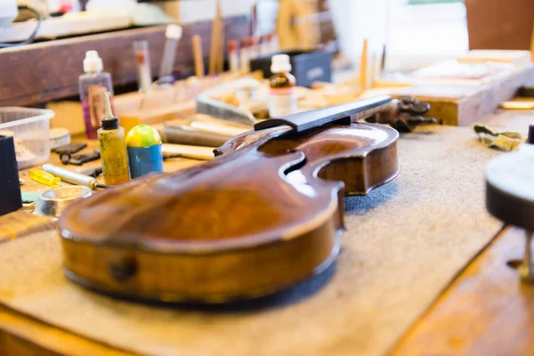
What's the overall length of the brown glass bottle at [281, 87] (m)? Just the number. 0.09
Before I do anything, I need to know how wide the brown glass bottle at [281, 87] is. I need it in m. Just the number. 0.04
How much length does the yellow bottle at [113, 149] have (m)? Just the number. 0.12
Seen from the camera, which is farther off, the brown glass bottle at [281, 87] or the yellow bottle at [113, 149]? brown glass bottle
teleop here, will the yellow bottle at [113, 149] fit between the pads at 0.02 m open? No.
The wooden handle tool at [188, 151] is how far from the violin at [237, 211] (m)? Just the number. 0.45
